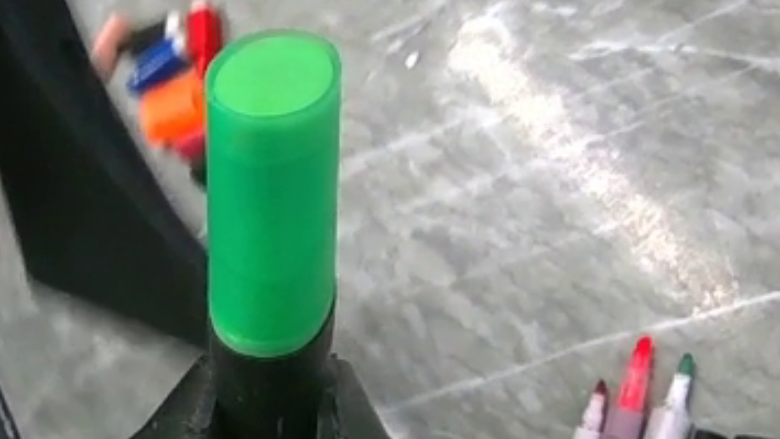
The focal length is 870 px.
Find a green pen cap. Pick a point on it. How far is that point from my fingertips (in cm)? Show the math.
Where the fingertips would meet: pixel (271, 376), depth ≈ 14.9 cm
Green pen cap: pixel (274, 84), depth ≈ 9.6 cm
Ahead = object depth - fingertip depth = 9.6 - 14.9 = -5.3 cm
Right of the fingertips ≈ 0.2 cm
Down from the fingertips ≈ -3.9 cm
Total distance = √(ahead² + right² + down²) = √((-5.3)² + 0.2² + (-3.9)²) = 6.6 cm
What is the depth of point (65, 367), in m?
0.416
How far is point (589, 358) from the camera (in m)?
0.304
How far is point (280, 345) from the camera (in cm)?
10.9
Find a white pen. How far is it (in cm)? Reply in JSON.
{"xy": [587, 437], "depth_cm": 29.1}
